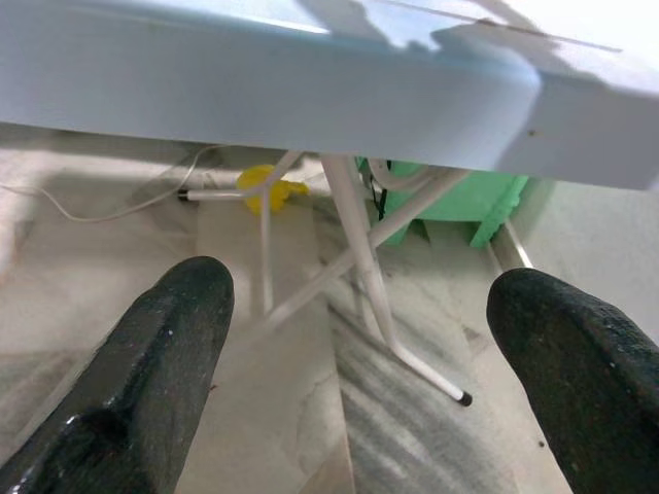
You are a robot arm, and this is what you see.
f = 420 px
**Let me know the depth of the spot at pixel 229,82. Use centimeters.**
Approximately 12.7 cm.

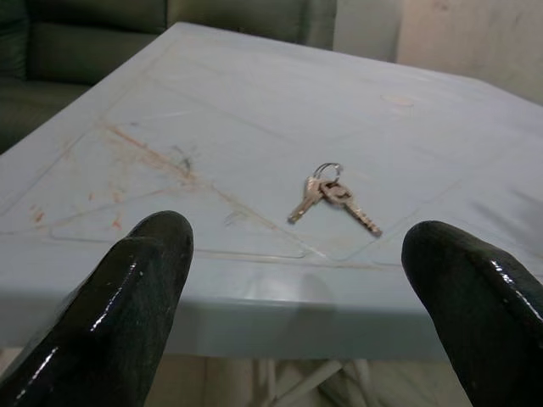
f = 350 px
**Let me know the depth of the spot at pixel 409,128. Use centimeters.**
Approximately 41.5 cm.

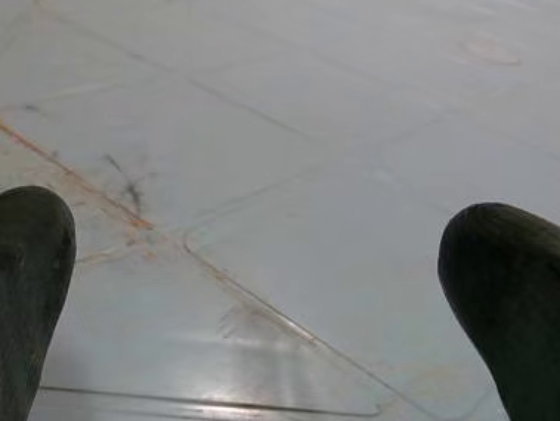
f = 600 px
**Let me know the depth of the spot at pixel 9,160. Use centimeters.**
Approximately 22.5 cm.

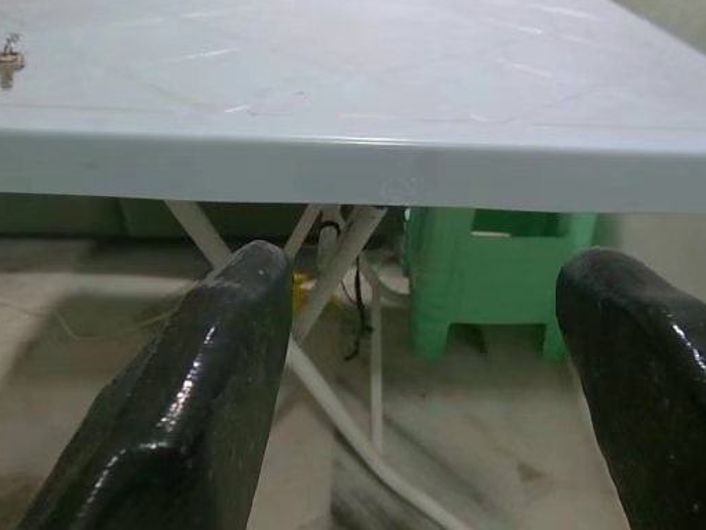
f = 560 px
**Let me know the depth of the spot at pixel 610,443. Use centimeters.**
Approximately 8.2 cm.

